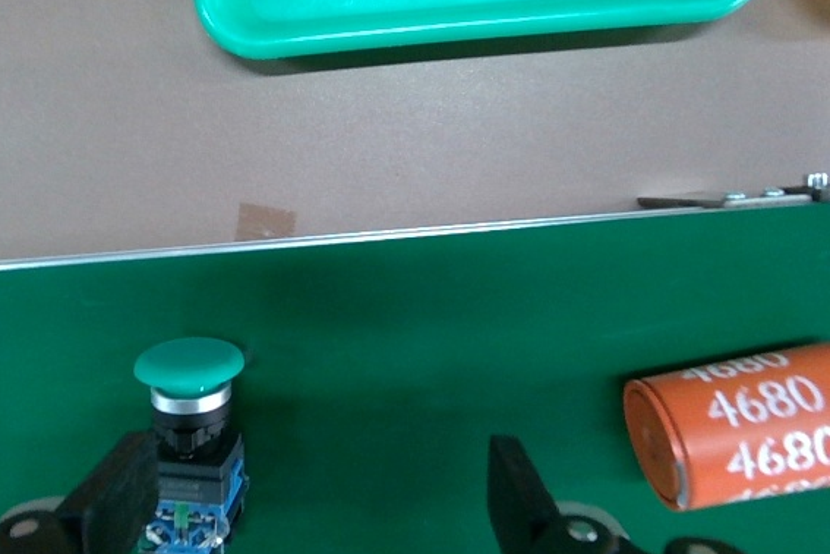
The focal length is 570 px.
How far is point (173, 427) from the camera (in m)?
0.20
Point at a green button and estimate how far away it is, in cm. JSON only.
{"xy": [189, 440], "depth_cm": 20.2}
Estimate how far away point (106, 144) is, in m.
0.29
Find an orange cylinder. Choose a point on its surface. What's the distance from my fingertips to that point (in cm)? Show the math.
Where the fingertips would meet: pixel (328, 450), depth ≈ 16.4 cm
Orange cylinder: pixel (735, 425), depth ≈ 18.4 cm
Forward = object depth - fingertip depth = 18.4 - 16.4 = 2.0 cm
Right of the fingertips ≈ 13.2 cm
Down from the fingertips ≈ 0.0 cm
Total distance = sqrt(forward^2 + right^2 + down^2) = sqrt(2.0^2 + 13.2^2 + 0.0^2) = 13.4 cm
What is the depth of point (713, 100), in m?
0.27
